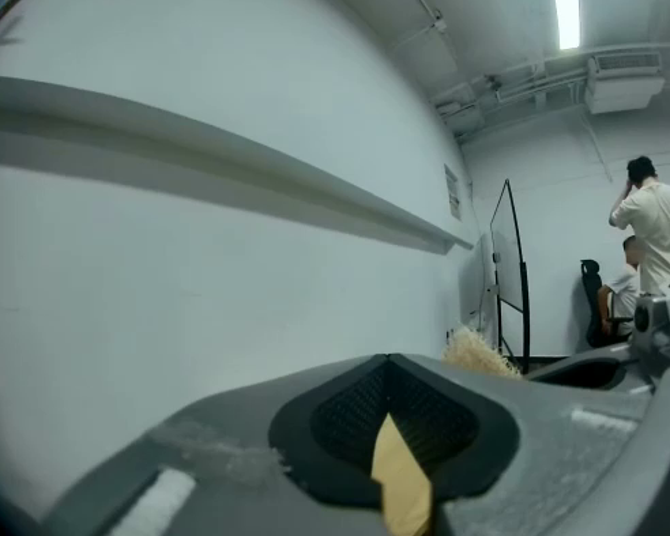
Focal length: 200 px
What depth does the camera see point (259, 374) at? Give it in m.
About 0.630 meters
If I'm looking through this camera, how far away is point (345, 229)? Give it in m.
About 0.884 meters
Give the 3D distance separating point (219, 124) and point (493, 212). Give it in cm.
About 254.3 centimeters
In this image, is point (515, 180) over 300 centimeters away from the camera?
No
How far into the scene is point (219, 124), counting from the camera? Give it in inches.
About 17.3 inches
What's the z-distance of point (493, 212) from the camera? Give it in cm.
About 184.4 centimeters
